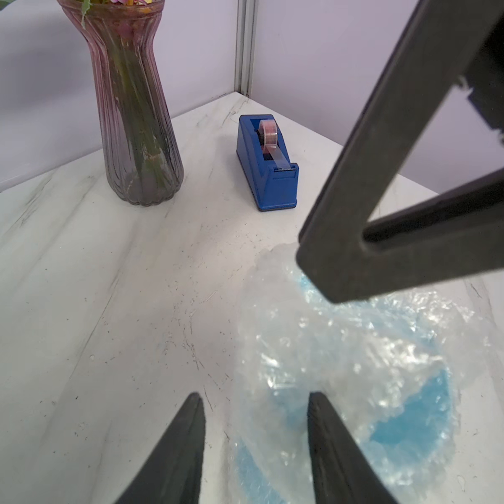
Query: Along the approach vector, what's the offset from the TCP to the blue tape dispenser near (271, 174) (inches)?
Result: Approximately 12.7in.
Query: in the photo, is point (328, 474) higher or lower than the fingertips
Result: In the photo, point (328, 474) appears lower than the fingertips.
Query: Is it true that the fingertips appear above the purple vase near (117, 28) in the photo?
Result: No.
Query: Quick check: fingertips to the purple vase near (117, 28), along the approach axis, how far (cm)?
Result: That'd be 25.1cm.
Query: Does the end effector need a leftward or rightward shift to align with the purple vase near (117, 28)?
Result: I'd say left.
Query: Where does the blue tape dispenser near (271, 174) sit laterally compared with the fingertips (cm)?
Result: Looks like 1.3cm right.
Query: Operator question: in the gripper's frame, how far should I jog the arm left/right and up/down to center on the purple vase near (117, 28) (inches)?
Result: It's 5.2in left and 5.5in up in the gripper's frame.
